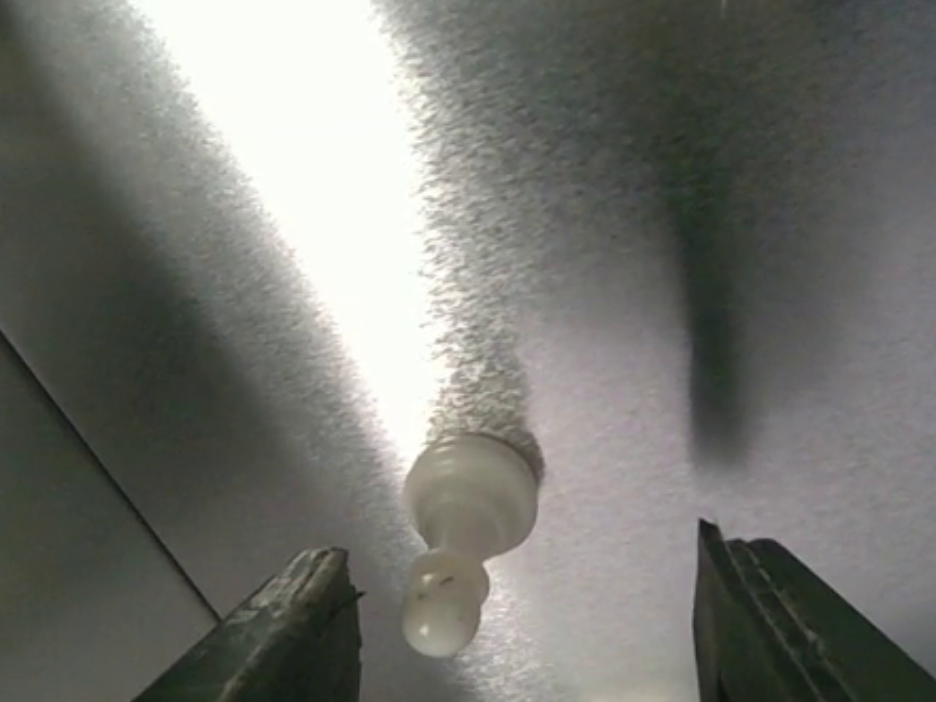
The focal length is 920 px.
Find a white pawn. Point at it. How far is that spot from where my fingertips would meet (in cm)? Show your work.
Where the fingertips would meet: pixel (543, 596), depth ≈ 9.5 cm
White pawn: pixel (473, 486), depth ≈ 10.3 cm
Forward = object depth - fingertip depth = 10.3 - 9.5 = 0.8 cm
Right of the fingertips ≈ -0.8 cm
Down from the fingertips ≈ -1.0 cm
Distance = √(forward² + right² + down²) = √(0.8² + (-0.8)² + (-1.0)²) = 1.5 cm
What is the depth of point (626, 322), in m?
0.10
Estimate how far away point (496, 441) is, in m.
0.11
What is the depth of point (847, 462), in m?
0.10
